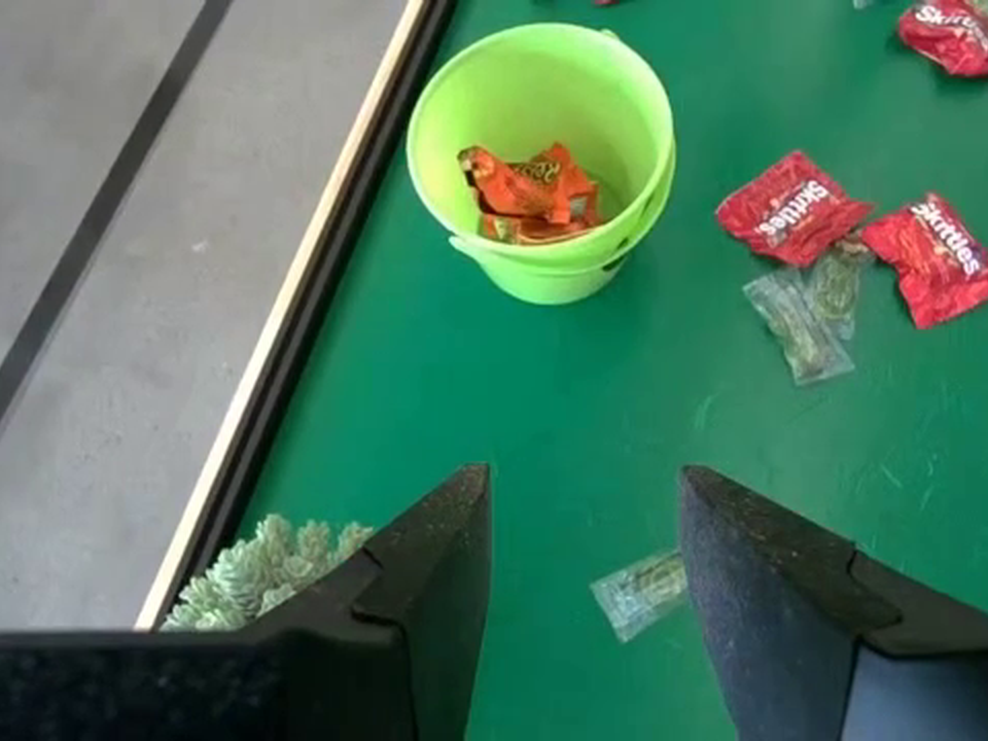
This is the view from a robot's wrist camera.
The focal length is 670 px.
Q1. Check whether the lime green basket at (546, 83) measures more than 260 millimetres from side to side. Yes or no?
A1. no

